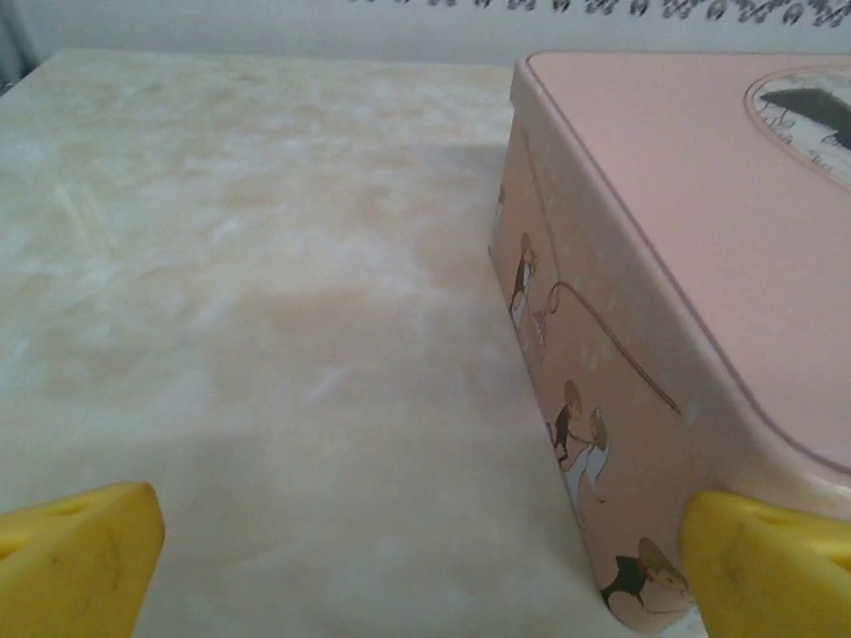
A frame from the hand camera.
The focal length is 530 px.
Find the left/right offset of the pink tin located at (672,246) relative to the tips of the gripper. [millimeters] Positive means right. +56
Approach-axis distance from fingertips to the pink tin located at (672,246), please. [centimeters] 4.3
